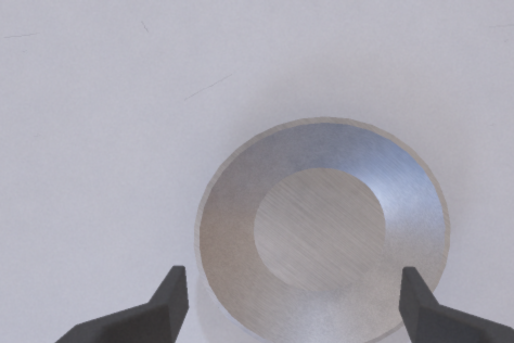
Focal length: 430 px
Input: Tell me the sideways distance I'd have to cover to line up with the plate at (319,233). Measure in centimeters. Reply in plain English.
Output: Approximately 1.5 cm to the right.
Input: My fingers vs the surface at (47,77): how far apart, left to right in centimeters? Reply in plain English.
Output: Probably 13.3 cm to the left.
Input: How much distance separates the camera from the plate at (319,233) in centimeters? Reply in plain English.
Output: About 25.8 cm.
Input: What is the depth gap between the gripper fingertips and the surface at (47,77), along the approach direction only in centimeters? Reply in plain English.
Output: Approximately 9.3 cm.
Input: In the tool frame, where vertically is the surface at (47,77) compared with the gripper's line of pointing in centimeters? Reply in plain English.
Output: Target offset 7.2 cm up.
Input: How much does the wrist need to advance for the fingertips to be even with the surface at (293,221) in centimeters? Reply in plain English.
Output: I'd say 8.7 cm.
